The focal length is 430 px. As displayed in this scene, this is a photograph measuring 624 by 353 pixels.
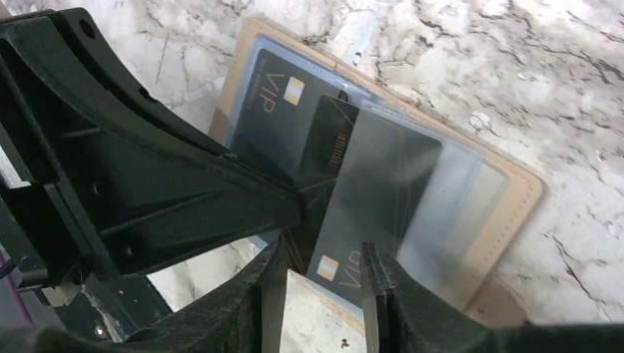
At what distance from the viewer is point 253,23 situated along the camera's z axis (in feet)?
0.741

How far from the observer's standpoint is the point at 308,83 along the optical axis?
19.5 centimetres

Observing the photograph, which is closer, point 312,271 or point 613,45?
point 613,45

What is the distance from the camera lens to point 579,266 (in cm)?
14.3

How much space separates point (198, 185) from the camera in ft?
0.594

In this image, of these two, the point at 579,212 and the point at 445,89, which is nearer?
the point at 579,212

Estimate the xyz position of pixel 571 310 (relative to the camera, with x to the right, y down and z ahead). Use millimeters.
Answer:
(93, 48, 146)

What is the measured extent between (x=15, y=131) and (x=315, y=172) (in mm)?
111

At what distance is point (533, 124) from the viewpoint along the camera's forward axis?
0.149 m

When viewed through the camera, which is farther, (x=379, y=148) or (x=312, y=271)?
(x=312, y=271)

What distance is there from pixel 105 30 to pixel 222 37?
11.7 centimetres

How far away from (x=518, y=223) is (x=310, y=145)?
0.094 metres

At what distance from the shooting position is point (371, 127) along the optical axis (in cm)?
17.9

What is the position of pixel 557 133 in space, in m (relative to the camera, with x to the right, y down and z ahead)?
(0.086, -0.015, 0.145)

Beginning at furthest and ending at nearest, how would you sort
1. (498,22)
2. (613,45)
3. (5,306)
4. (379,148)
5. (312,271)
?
(5,306), (312,271), (379,148), (498,22), (613,45)

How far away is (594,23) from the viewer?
136mm

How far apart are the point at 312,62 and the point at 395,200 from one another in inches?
2.89

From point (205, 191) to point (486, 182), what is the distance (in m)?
0.112

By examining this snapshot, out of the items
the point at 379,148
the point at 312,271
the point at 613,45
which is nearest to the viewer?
the point at 613,45

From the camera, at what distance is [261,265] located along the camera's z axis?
0.117 m

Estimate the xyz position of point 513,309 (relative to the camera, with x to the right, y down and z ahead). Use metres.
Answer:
(0.077, 0.051, 0.158)

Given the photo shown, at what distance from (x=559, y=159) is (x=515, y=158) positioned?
0.015 metres

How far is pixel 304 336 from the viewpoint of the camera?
0.739 ft
